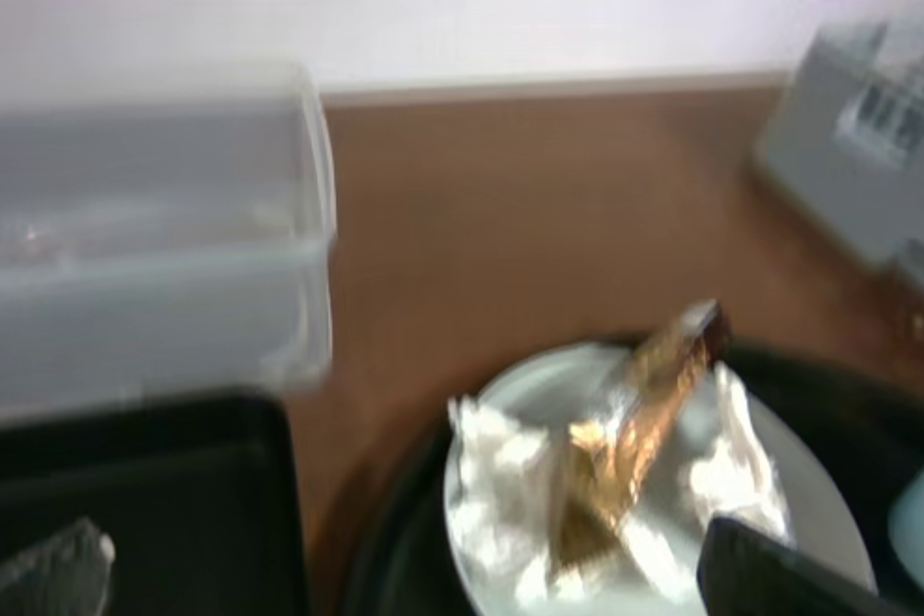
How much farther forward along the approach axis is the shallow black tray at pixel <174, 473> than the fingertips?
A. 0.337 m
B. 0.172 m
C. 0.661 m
B
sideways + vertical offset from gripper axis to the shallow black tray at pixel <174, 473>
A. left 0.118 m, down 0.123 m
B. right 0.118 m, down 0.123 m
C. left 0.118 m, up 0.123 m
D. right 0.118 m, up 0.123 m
A
